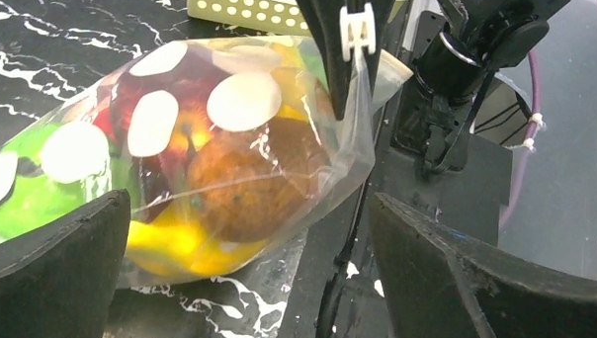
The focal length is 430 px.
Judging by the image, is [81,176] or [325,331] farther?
[325,331]

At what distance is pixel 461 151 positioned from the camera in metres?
0.41

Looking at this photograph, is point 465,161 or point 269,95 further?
point 465,161

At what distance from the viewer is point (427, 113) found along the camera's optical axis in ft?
1.36

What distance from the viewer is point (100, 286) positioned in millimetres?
117

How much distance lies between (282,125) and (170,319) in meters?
0.19

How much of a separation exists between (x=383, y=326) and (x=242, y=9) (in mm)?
302

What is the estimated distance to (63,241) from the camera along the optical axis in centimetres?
9.4

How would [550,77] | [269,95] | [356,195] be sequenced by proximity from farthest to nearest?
[550,77] > [356,195] > [269,95]

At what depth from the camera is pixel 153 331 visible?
0.918ft

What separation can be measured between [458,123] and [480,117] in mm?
44

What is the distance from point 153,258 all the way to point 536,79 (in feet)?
1.46

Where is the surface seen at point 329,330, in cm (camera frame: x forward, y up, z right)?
(31.5, -11.6, 2.1)

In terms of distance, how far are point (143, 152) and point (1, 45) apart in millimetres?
291

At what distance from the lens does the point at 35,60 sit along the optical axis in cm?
35.2

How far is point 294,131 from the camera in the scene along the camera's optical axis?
159 mm

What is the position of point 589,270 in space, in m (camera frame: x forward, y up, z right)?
(0.390, -0.085, 0.245)

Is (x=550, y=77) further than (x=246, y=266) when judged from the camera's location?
Yes

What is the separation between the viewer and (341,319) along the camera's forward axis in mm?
320

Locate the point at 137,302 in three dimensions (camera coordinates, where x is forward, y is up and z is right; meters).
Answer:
(0.285, -0.092, -0.110)

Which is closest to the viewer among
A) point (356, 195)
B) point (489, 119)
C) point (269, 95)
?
point (269, 95)

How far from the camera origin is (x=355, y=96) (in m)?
0.15

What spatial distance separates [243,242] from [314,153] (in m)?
0.06
